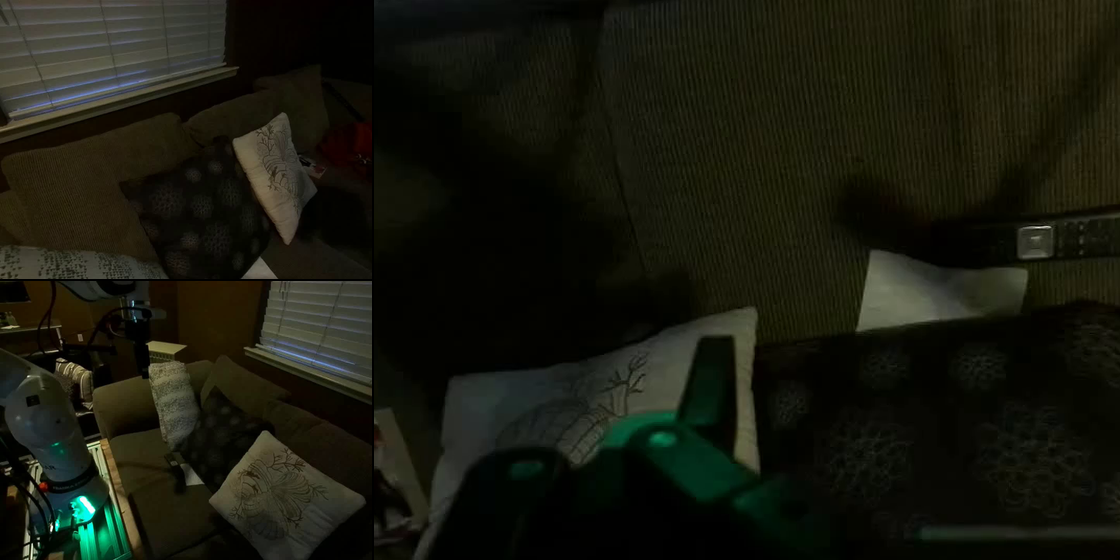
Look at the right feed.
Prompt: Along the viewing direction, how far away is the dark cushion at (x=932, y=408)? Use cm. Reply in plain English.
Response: The depth of the dark cushion at (x=932, y=408) is 69.5 cm.

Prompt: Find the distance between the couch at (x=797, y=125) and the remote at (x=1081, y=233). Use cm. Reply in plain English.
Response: The couch at (x=797, y=125) and the remote at (x=1081, y=233) are 29.7 cm apart.

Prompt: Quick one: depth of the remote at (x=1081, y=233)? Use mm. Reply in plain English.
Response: Seen from the camera, the remote at (x=1081, y=233) lies at a depth of 725 mm.

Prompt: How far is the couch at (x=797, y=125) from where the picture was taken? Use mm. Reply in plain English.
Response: The couch at (x=797, y=125) appears at a camera distance of 753 mm.

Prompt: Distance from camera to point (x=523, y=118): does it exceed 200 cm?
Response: No

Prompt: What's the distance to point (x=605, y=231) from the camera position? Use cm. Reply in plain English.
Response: Along the camera's viewing axis, point (x=605, y=231) is 84.3 cm out.

